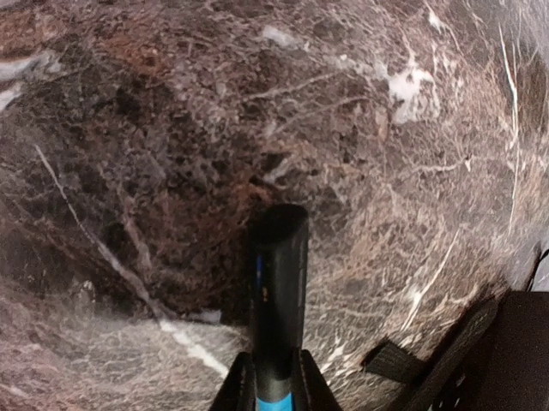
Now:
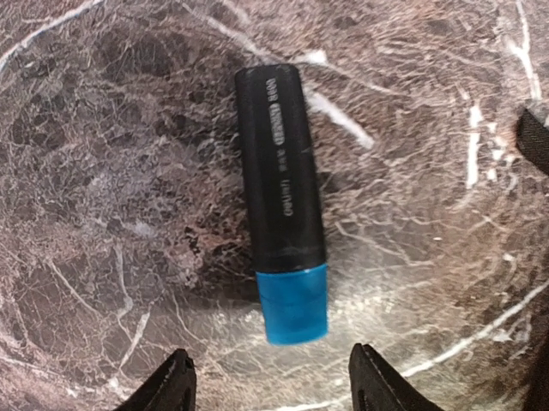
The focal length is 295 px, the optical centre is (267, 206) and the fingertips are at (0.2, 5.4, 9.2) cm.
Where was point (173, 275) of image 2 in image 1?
out of view
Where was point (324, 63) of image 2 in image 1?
[217, 322]
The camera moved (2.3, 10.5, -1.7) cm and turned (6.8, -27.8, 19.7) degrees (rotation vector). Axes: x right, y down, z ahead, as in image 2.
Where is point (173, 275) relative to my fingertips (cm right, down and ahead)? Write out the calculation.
In image 1: out of view, so can't triangulate
Depth by eye: about 11.9 cm
Right of the camera: about -4.0 cm
Down from the camera: about 2.9 cm
From the fingertips = (right, down, depth) - fingertips = (-4.0, 2.9, 11.9) - (0.2, 5.4, 9.2) = (-4.2, -2.5, 2.7) cm
Is that point where the fingertips would close? no
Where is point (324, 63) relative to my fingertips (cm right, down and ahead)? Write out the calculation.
In image 1: (217, 322)
Lens distortion: large, but it mostly cancels out here
Corrected for the turn = (217, 322) rotated by (-6.8, 27.8, -19.7) degrees = (419, 360)
Shift in y = 360 - 63 = 297 px
Pixels from centre = 360 - 206 = 154 px
Depth = (focal length * move down - pixels from centre * move ahead) / shift = (295 * 10.5 - 154 * (-1.7)) / 297 = (3097.5 - (-261.8)) / 297 = 3359.3 / 297 = 11.3 cm
Right of the camera: about 2.4 cm
Down from the camera: about -6.0 cm
From the fingertips = (right, down, depth) - fingertips = (2.4, -6.0, 11.3) - (0.2, 5.4, 9.2) = (2.2, -11.4, 2.1) cm
Is that point where the fingertips would close? no
